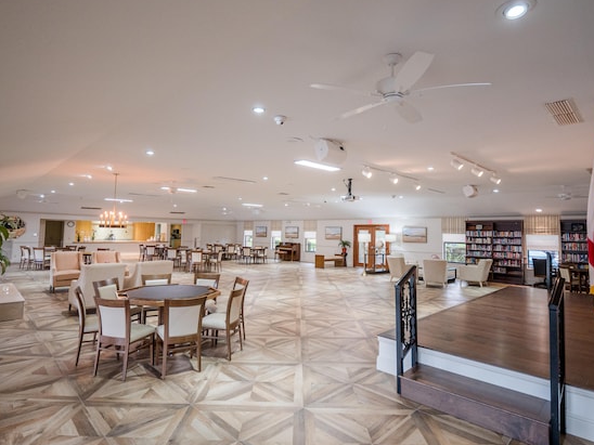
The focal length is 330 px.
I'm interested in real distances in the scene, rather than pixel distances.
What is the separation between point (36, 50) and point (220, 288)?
26.0 feet

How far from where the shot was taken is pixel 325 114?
354cm

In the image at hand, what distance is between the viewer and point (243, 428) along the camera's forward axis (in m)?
2.67

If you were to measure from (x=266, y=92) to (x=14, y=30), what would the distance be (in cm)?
187

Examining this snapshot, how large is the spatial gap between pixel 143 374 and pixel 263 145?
10.8 ft

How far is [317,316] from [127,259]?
42.0 ft

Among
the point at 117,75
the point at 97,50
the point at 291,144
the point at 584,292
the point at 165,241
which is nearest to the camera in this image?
the point at 97,50

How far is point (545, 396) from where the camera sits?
9.22 ft

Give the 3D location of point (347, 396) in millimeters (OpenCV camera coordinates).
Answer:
(478, 1657, 3209)

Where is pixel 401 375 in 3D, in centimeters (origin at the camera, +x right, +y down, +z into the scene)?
(102, 148, 328)

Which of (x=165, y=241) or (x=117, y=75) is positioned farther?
(x=165, y=241)

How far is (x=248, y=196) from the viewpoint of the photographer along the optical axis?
11.9 metres

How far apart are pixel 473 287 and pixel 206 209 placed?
12.5 meters

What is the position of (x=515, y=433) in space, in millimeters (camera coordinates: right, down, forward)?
(1669, 1612, 2600)

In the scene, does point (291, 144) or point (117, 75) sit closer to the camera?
point (117, 75)

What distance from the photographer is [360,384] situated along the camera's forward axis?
3.46 meters

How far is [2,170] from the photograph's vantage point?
5410mm

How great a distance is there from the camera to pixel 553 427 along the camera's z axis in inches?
96.2

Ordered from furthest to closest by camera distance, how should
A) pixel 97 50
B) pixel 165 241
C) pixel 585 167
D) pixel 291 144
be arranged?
1. pixel 165 241
2. pixel 585 167
3. pixel 291 144
4. pixel 97 50

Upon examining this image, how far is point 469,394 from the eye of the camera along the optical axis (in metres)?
2.90

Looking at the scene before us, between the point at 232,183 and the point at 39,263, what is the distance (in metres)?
9.65

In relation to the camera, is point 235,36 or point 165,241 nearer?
point 235,36

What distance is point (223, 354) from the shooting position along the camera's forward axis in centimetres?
426
